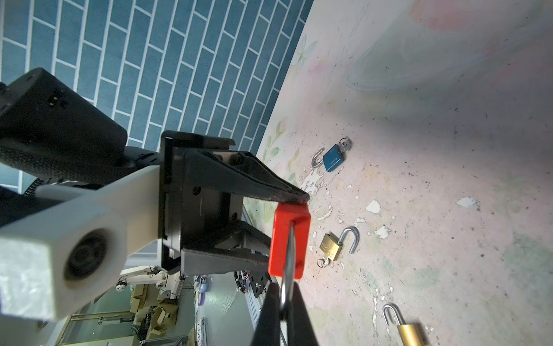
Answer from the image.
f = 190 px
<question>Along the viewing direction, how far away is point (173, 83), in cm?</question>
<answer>That's 57.5 centimetres.</answer>
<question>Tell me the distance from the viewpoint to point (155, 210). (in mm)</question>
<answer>Around 135 millimetres.</answer>
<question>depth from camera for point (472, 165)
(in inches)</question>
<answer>7.9 inches, roughly.</answer>
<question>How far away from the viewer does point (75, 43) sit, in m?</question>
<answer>Around 0.470 metres.</answer>
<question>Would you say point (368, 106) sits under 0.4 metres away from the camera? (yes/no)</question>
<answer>yes</answer>
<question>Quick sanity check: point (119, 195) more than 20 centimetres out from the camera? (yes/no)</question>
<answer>no</answer>
